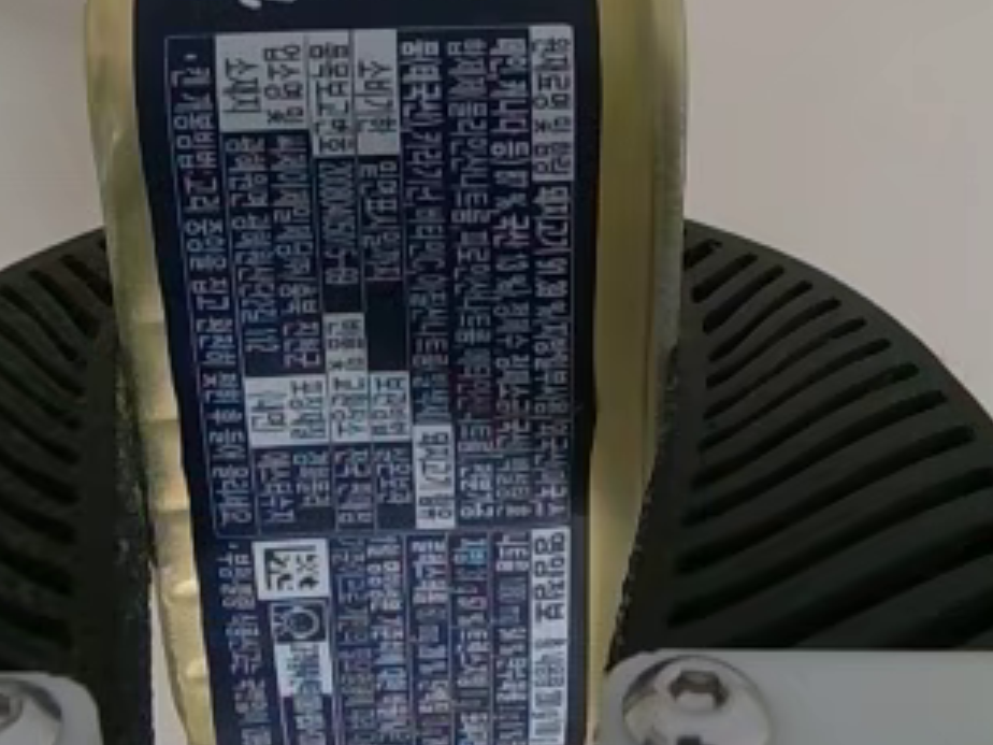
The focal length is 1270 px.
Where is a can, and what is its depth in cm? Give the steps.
Pixel: (388, 120)
Endpoints: (123, 345), (676, 306)
Size in pixels = sqrt((676 - 123)^2 + (345 - 306)^2) = 554 px
Real size ≈ 4.5 cm
Distance from the camera = focal length * real size / size in pixels = 1270 * 4.5 / 554 = 10.3 cm
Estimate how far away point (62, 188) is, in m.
0.188
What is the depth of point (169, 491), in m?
0.107
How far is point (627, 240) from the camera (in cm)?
10.2
